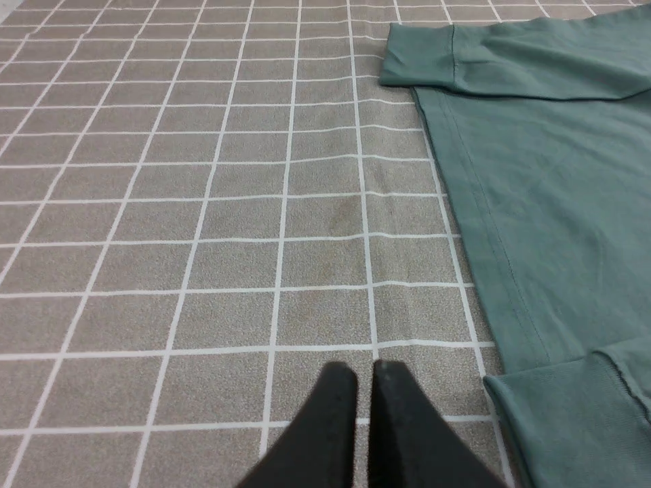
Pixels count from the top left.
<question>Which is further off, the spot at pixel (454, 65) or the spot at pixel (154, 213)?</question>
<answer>The spot at pixel (454, 65).</answer>
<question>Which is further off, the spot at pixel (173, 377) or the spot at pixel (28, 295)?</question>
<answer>The spot at pixel (28, 295).</answer>
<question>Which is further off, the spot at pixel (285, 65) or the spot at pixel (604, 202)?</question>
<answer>The spot at pixel (285, 65).</answer>
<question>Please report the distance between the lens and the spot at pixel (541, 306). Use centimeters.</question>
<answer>29.8 cm.</answer>
